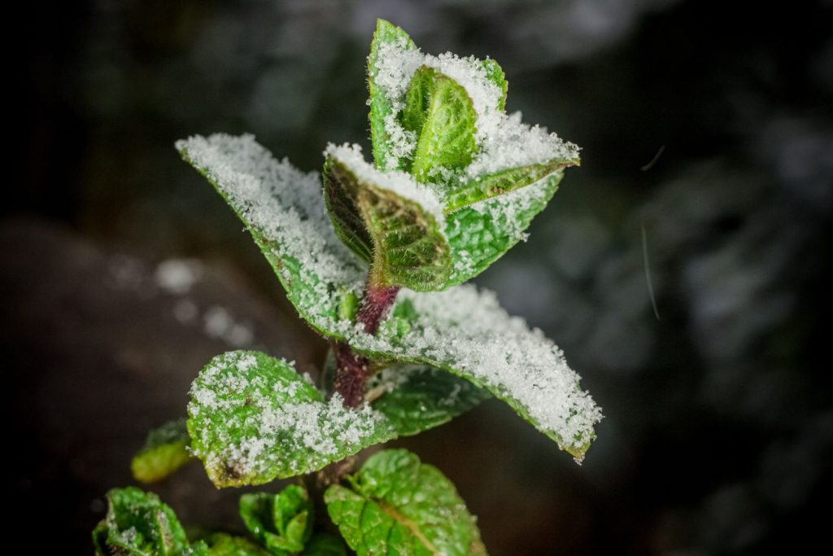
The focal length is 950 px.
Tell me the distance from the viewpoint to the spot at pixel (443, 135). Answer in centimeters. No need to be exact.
10 cm
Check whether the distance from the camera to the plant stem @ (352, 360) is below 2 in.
No
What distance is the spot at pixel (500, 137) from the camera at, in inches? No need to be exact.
4 in
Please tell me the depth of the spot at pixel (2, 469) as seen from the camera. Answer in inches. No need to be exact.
6 in
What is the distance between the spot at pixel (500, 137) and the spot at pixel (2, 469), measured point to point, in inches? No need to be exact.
4 in
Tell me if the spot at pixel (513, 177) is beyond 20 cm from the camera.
No
